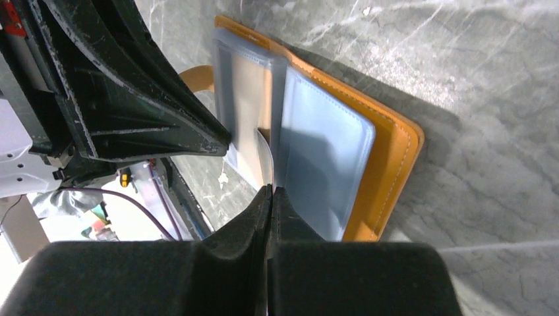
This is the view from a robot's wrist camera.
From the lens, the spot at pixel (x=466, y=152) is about 0.10 m away.
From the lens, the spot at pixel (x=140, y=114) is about 0.17 m away.
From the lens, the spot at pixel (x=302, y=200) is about 0.17 m away.
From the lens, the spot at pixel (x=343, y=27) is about 0.12 m away.
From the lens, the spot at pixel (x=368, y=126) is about 0.11 m away.
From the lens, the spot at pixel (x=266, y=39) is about 0.16 m away.
